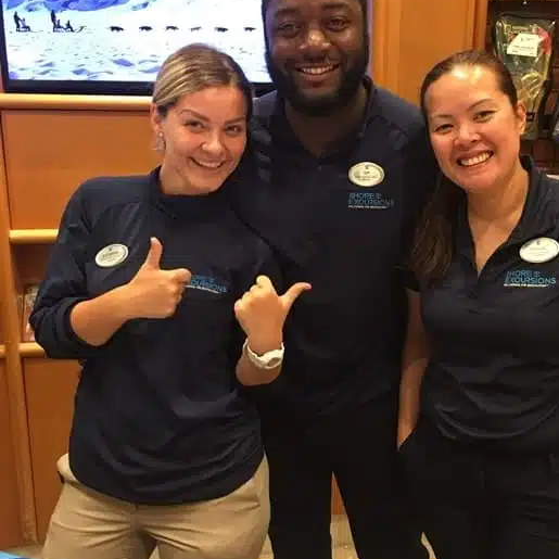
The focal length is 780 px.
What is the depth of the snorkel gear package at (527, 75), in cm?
232.6
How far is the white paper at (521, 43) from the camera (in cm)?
232.0
